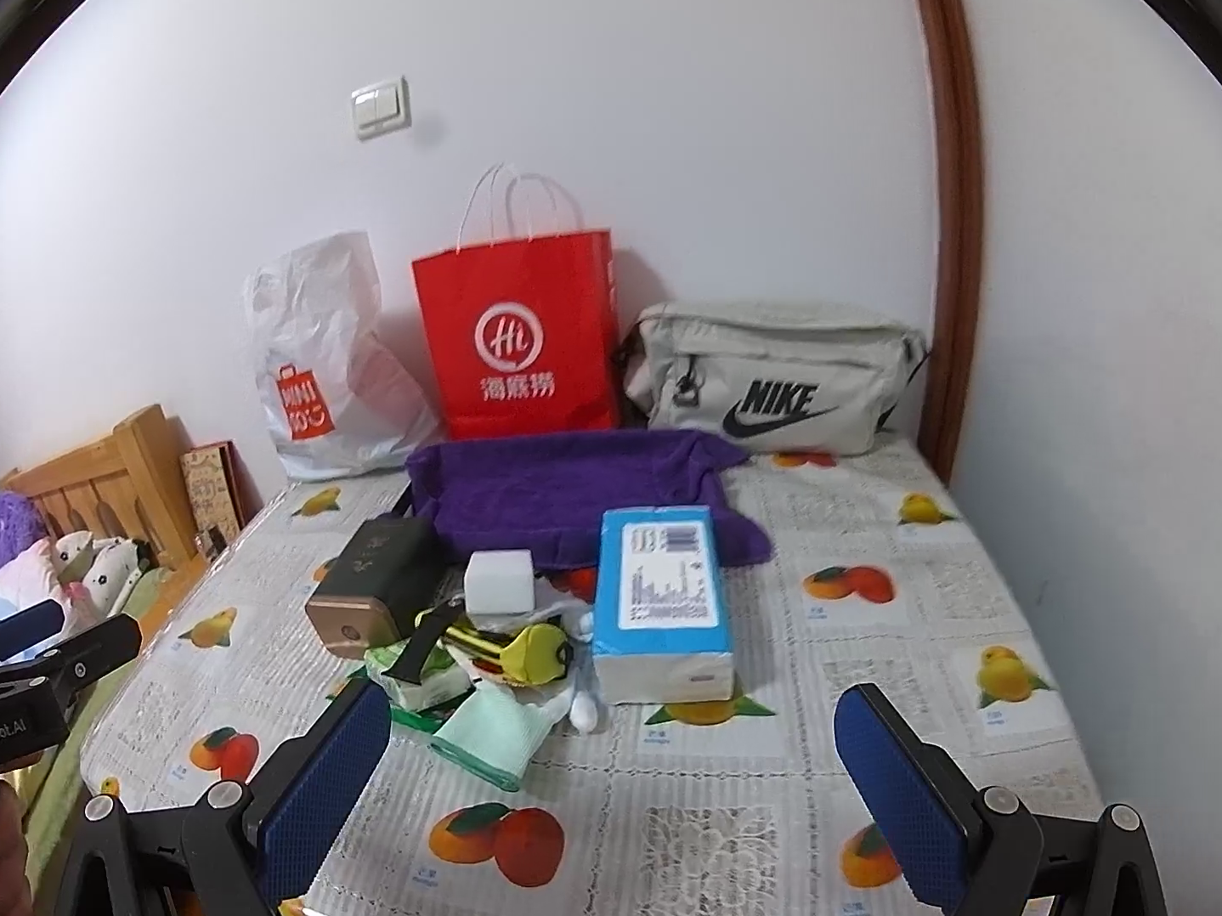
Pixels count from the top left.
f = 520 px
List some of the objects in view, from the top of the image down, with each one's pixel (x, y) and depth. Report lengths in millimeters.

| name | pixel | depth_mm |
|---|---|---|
| red paper bag | [522, 334] | 591 |
| white Nike bag | [759, 376] | 576 |
| white plastic bag | [336, 402] | 571 |
| purple towel | [548, 495] | 577 |
| dark brown box | [391, 570] | 394 |
| small white box | [496, 582] | 370 |
| blue and white box | [662, 633] | 327 |
| light green cloth | [494, 736] | 305 |

